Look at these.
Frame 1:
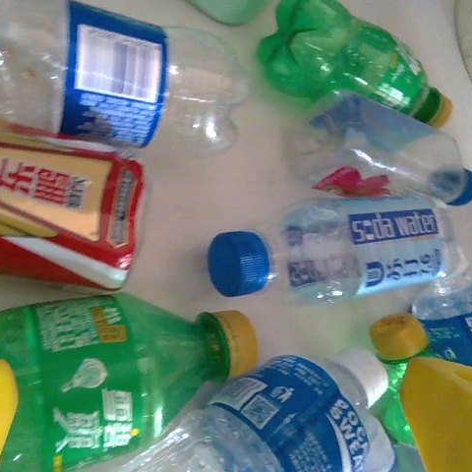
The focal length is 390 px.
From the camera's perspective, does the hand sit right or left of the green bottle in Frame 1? Left.
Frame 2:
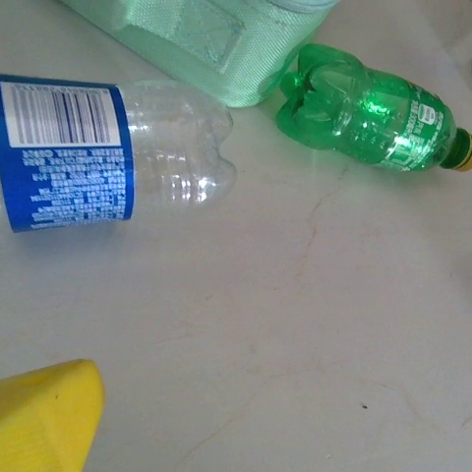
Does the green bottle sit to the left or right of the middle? Right.
